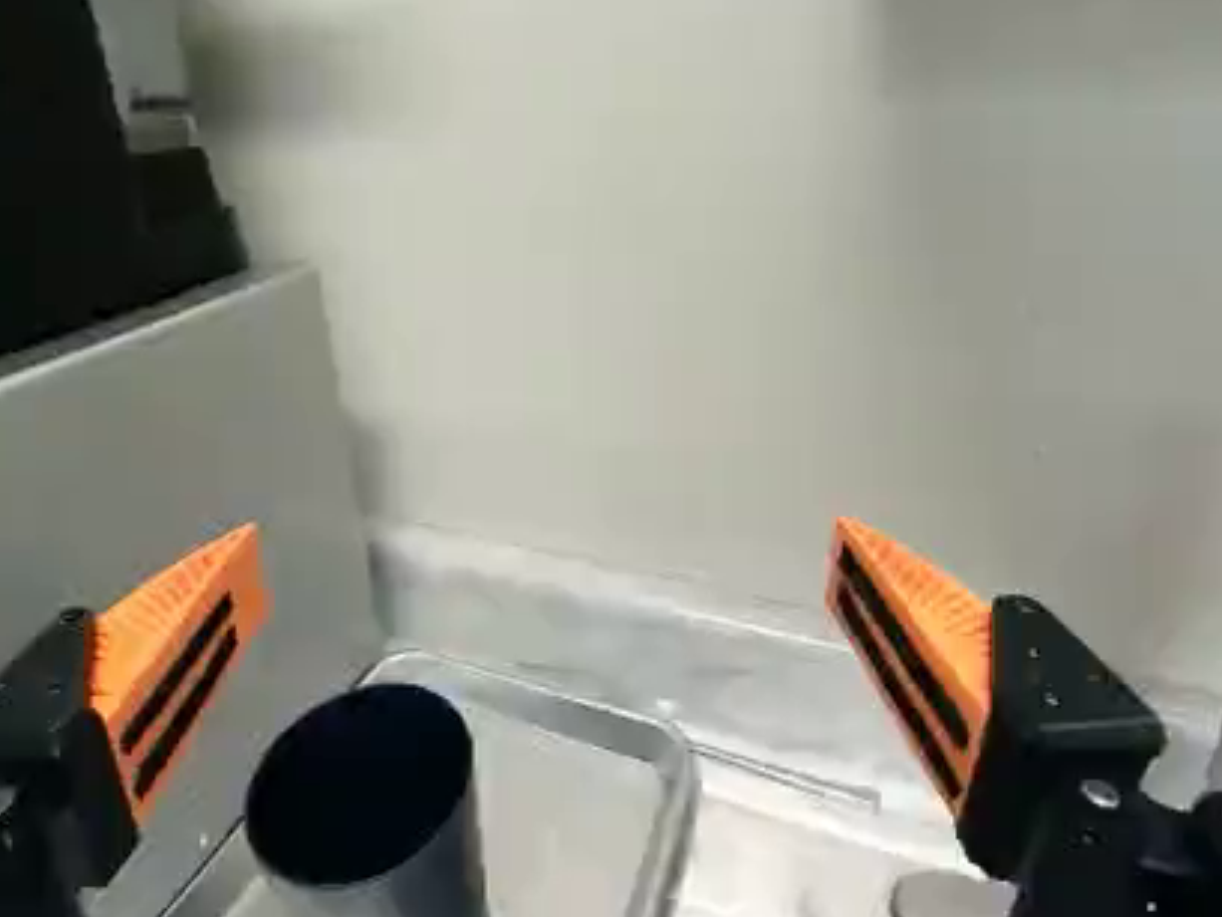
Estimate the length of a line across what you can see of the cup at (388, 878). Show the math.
True size ≈ 8.0 cm
Edge pixels: (272, 888), (483, 870)
Size in pixels = √((483 − 272)² + (888 − 870)²) = 212 px
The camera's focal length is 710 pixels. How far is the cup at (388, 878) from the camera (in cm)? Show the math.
Distance from the camera = focal length × true size / size in pixels = 710 × 8.0 / 212 = 26.8 cm
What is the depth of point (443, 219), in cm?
45.7
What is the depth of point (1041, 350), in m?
0.35
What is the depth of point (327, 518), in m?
0.46
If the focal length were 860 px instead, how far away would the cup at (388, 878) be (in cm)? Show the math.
Distance from the camera = focal length × true size / size in pixels = 860 × 8.0 / 212 = 32.5 cm
